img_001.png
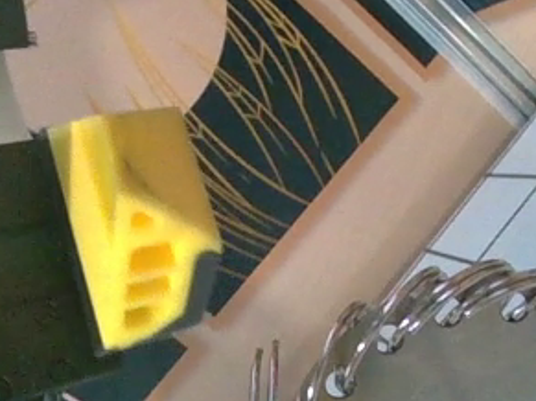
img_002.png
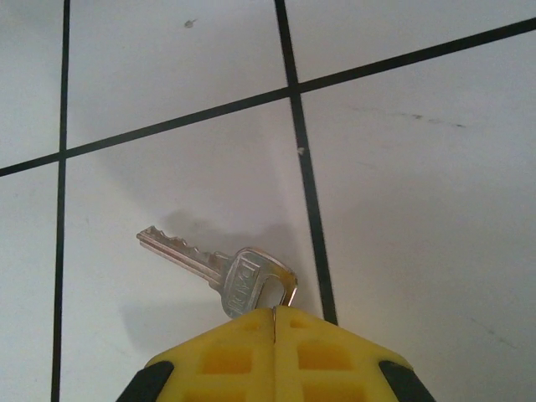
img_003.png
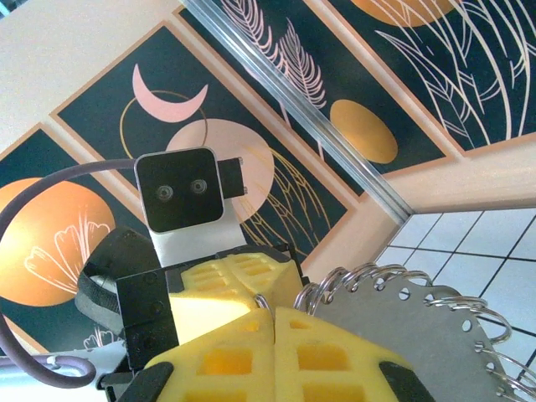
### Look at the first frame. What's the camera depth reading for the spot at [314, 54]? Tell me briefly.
Estimated at 772 mm.

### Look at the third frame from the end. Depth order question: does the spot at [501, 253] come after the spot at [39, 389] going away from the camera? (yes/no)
yes

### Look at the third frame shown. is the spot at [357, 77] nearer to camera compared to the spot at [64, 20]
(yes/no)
yes

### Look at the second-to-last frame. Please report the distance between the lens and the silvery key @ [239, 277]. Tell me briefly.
Approximately 102 mm.

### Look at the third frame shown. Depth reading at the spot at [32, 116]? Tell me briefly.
About 676 mm.

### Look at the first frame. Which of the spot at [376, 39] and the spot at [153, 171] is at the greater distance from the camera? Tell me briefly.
The spot at [376, 39] is the farther one.

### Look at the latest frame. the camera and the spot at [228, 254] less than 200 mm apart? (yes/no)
yes

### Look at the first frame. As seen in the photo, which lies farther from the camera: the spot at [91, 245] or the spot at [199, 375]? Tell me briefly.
The spot at [199, 375] is the farther one.

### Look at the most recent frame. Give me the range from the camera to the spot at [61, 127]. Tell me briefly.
It's about 688 mm away.

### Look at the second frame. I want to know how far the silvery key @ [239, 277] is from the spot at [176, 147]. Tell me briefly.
approx 53 mm

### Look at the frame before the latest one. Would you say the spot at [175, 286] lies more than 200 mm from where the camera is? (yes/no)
no

